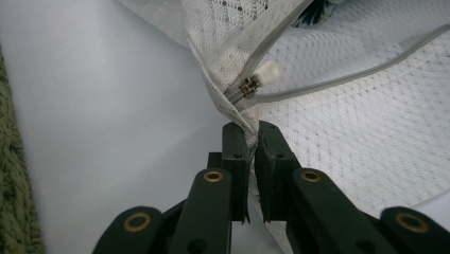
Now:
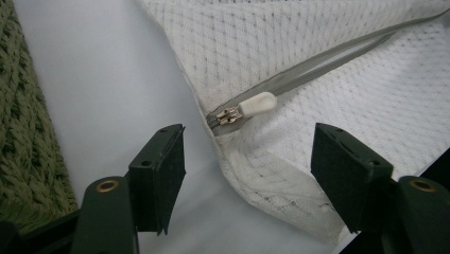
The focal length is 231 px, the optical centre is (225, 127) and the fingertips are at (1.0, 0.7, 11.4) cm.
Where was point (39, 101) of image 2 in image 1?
[14, 149]
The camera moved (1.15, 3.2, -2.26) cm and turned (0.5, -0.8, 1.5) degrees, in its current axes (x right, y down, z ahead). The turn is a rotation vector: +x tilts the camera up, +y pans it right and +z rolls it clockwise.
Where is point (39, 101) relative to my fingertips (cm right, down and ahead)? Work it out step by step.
Match in image 1: (14, 149)
Lens distortion: small
Without the rotation = (14, 149) rotated by (-0.5, 0.8, -1.5) degrees = (20, 156)
Shift in y = 156 - 101 = 55 px
Pixels from centre = 156 - 127 = 29 px
Depth = (focal length · move down - pixels from centre · move ahead) / shift = (231 · 3.2 - 29 · (-2.26)) / 55 = (739.2 - (-65.54)) / 55 = 804.74 / 55 = 14.6 cm
Right of the camera ≈ -11.9 cm
Down from the camera ≈ -1.7 cm
From the fingertips = (right, down, depth) - fingertips = (-11.9, -1.7, 14.6) - (1.0, 0.7, 11.4) = (-12.9, -2.4, 3.2) cm
Between the fingers? no
